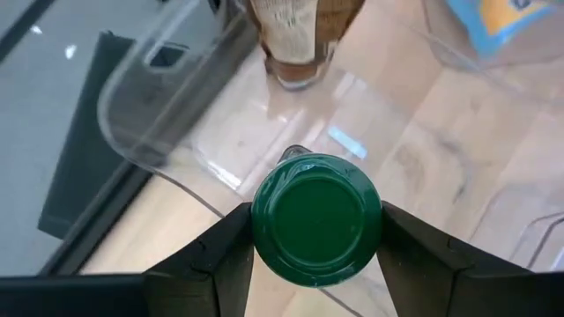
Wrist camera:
Prompt: A laser rangefinder at the camera fires one pulse that strikes both the brown labelled jar and the round green lid. Does the reflection off the brown labelled jar come back earlier?
Response: no

Prompt: With only the camera's flash lighting them and equally reflective surfaces, which should I tell someone will look dimmer, the round green lid or the brown labelled jar?
Response: the brown labelled jar

Prompt: Would the brown labelled jar have a smaller row number than the round green lid in an image array where row 0 is the top?
Response: yes

